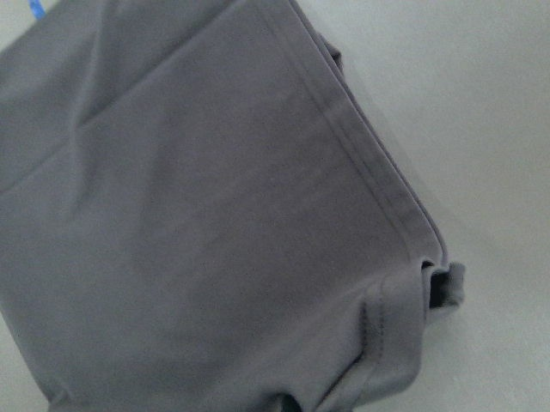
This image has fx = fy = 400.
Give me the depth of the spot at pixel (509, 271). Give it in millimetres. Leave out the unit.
244

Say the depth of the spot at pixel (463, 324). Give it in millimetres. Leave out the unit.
251

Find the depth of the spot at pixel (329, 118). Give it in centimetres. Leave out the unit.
26.6

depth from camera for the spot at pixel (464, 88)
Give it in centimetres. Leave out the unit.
24.8

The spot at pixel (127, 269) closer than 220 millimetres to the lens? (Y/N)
N

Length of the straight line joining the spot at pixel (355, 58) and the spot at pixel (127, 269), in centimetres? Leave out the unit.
22.2

